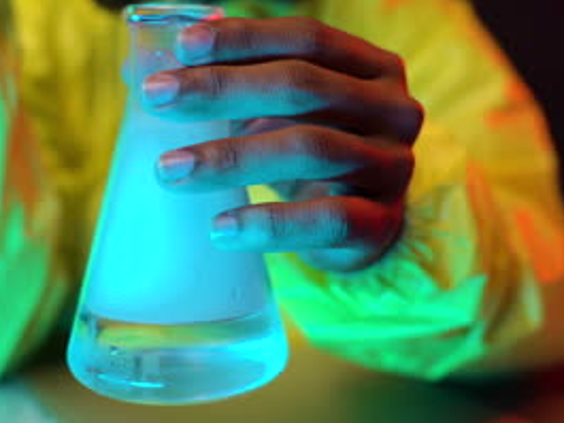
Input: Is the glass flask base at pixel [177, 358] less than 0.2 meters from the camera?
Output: No
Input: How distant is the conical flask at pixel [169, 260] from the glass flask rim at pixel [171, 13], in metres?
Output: ~0.098 meters
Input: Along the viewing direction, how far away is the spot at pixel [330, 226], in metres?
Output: ~0.478 meters
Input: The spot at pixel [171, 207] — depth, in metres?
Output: ~0.466 meters
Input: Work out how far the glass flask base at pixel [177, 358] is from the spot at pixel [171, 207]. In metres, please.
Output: ~0.060 meters
